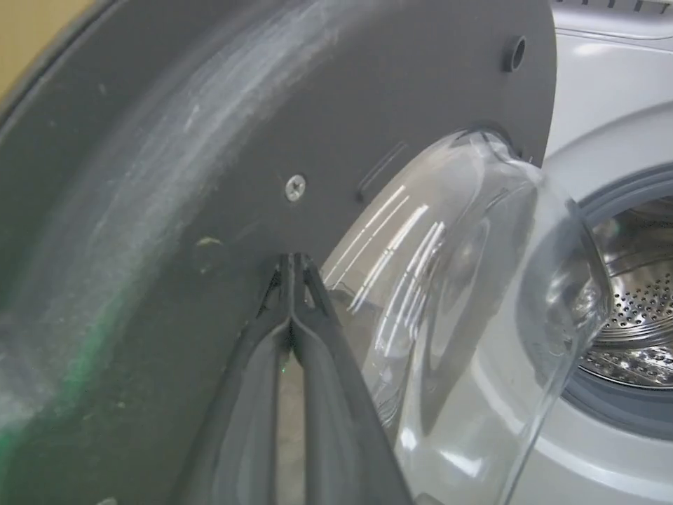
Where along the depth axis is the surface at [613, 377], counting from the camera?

Roughly 0.479 m.

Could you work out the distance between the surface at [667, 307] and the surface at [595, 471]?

Roughly 0.238 m.

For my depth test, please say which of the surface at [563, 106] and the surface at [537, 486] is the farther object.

The surface at [537, 486].

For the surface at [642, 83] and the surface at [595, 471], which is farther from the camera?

The surface at [595, 471].

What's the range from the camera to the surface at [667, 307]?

Roughly 0.433 m.

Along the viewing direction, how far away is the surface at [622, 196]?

Roughly 0.393 m.

